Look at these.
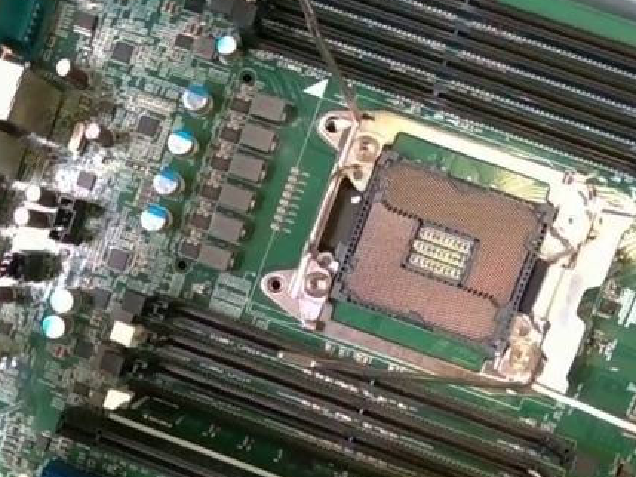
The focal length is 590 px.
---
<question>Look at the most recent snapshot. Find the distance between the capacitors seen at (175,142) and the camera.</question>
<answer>0.186 meters</answer>
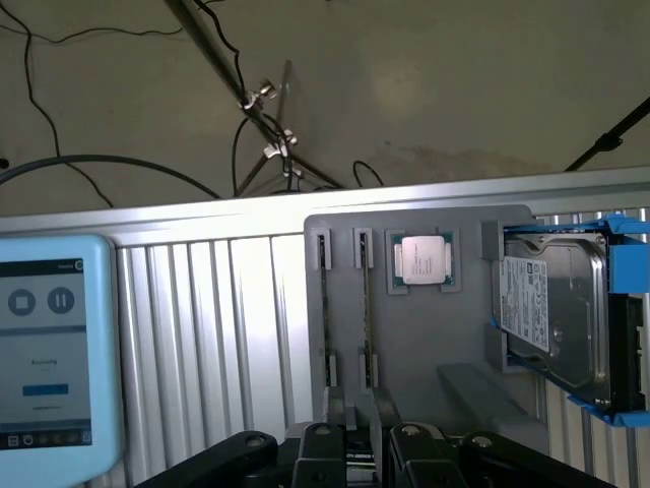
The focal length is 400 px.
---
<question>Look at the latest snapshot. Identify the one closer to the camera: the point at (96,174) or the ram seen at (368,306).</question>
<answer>The ram seen at (368,306)</answer>
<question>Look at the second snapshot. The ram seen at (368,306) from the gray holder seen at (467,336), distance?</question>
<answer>0.096 meters</answer>
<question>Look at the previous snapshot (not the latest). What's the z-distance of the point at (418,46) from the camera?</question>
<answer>0.194 meters</answer>
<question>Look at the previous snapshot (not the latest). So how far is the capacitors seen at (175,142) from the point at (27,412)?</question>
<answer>0.106 meters</answer>
